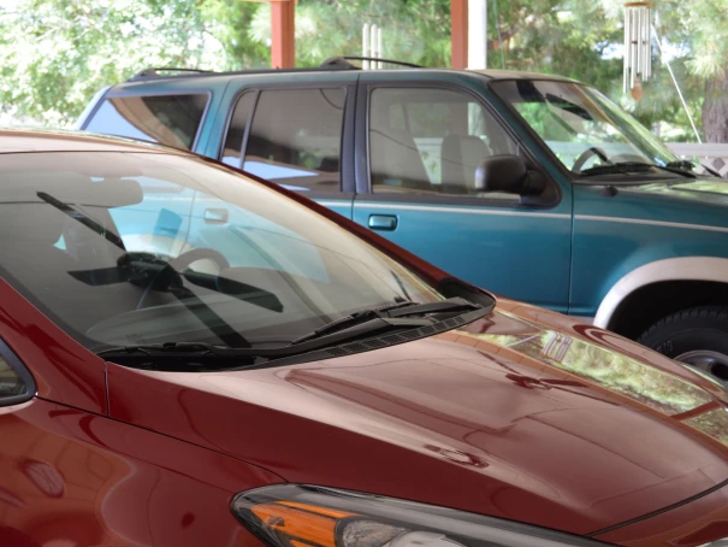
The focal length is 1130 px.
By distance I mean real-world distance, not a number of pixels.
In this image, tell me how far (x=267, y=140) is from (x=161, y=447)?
4009 millimetres

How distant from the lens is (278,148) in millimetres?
5809

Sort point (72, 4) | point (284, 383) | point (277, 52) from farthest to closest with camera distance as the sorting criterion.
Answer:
point (72, 4)
point (277, 52)
point (284, 383)

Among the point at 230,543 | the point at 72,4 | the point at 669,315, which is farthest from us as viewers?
the point at 72,4

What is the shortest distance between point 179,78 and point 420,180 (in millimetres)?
1691

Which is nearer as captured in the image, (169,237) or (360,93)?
(169,237)

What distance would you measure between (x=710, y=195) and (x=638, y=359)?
7.56ft

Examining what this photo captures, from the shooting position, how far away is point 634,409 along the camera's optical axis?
93.0 inches

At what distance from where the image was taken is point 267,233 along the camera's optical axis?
10.4 feet

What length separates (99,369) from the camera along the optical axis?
209 centimetres

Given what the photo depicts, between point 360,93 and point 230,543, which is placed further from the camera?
point 360,93

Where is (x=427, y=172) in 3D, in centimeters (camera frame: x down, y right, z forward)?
(-48, 31, 542)

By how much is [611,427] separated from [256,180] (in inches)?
63.5

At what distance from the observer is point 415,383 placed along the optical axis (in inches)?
89.6

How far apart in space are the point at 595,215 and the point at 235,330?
2.88 m

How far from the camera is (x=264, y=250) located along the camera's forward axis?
3.09 metres

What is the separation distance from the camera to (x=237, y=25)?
24.6 meters

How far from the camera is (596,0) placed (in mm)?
19703

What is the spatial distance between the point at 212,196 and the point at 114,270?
0.56 m

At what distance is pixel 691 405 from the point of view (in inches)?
99.9

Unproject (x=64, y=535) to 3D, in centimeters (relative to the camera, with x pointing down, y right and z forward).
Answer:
(45, -52, 194)

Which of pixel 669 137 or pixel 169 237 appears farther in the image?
pixel 669 137

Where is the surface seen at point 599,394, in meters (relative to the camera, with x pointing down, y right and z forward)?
(0.26, 0.50, 2.41)
